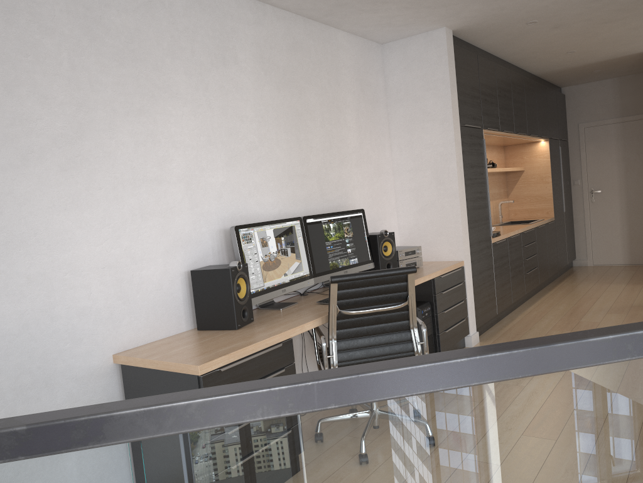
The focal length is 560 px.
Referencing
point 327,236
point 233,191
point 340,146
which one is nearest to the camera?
point 233,191

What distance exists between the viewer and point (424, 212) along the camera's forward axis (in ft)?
16.1

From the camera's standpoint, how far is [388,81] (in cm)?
495

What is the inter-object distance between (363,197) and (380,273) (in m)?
1.83

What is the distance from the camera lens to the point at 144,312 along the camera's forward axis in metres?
2.80

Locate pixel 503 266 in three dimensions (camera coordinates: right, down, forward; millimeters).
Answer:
(1830, 256, 5605)

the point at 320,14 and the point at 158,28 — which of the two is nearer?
the point at 158,28

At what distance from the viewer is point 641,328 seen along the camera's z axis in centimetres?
97

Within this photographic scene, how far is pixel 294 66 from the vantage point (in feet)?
12.8

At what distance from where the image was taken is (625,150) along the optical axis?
26.1ft

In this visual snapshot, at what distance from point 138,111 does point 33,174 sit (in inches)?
25.8

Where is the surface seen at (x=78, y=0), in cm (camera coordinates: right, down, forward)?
(-112, -111, 257)

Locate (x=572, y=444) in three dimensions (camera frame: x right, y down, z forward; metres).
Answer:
(0.44, 0.35, 0.97)

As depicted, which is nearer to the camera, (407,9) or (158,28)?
(158,28)

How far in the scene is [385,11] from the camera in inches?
160

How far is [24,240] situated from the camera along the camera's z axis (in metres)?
2.33

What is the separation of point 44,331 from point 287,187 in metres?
1.86

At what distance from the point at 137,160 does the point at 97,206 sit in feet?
1.09

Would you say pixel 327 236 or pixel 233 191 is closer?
pixel 233 191

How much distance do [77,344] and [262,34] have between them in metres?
2.25

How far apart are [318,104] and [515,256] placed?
3.02 meters

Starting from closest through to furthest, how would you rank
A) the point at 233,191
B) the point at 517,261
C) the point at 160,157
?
the point at 160,157 → the point at 233,191 → the point at 517,261

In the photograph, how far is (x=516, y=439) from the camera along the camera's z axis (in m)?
0.95
